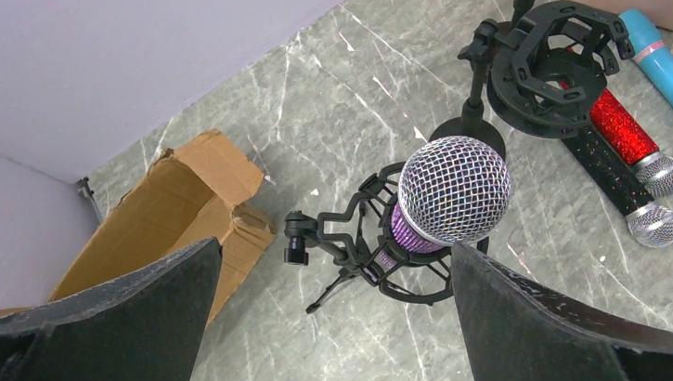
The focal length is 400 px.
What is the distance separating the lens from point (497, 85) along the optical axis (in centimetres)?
30.3

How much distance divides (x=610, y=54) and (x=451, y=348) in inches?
14.70

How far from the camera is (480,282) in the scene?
113 millimetres

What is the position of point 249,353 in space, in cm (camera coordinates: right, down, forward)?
(-12.3, 23.0, 56.1)

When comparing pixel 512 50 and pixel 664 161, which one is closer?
pixel 512 50

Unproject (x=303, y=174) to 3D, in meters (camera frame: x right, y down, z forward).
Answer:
(-0.051, -0.025, 0.624)

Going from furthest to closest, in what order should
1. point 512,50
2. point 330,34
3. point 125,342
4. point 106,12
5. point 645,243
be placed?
point 330,34, point 106,12, point 645,243, point 512,50, point 125,342

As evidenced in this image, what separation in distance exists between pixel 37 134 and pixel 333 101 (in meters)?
0.455

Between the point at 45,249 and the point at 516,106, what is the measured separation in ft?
2.069

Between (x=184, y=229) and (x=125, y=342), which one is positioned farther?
(x=184, y=229)

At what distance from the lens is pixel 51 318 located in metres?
0.076

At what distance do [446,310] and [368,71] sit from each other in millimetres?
387

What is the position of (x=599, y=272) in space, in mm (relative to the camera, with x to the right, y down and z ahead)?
(335, 104, 492)

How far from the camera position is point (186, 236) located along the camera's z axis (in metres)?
0.632

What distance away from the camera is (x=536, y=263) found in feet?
1.678

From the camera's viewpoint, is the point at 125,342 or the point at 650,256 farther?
the point at 650,256

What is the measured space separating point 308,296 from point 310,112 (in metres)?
0.289

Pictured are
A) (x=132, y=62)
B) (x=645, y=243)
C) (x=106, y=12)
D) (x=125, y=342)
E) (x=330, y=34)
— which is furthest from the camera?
(x=330, y=34)

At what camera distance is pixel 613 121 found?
1.662 feet

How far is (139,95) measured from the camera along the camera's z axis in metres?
0.657

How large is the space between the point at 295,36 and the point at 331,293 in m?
0.440

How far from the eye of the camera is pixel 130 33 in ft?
1.875

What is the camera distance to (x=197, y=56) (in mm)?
652
